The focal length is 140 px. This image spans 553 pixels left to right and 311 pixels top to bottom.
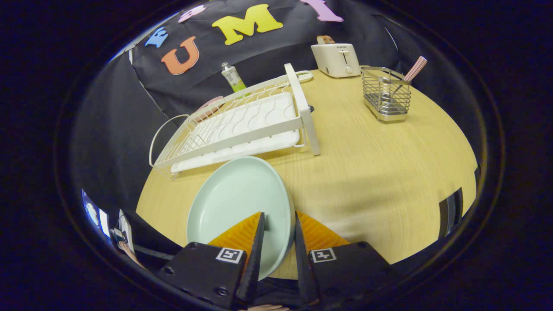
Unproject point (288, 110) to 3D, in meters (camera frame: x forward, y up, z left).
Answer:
(0.315, 0.132, -0.019)

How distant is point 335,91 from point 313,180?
334 mm

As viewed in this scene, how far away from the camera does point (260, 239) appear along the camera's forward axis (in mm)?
94

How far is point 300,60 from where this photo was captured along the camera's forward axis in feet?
1.85

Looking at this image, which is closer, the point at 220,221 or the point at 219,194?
the point at 220,221

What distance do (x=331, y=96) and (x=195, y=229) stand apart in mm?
461

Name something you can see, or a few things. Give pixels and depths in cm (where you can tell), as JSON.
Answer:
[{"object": "steel mesh basket", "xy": [385, 94]}, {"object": "checked-handled spoon", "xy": [414, 69]}, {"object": "round pale-green plate", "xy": [235, 202], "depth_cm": 18.5}, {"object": "white wire dish rack", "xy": [242, 125]}]

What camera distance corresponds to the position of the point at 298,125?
0.523 ft

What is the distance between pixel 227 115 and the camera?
419mm

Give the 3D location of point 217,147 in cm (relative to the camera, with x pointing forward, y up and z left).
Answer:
(19.3, 1.9, 9.4)

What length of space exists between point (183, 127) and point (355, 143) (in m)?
0.47

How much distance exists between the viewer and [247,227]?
10.9 cm

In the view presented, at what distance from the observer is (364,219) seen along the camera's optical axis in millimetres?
124

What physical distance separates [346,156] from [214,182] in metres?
0.22

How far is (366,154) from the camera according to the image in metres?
0.18

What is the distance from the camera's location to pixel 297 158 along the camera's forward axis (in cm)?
21.9

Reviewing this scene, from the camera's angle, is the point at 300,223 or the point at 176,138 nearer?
the point at 300,223

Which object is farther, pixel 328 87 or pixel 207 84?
pixel 207 84
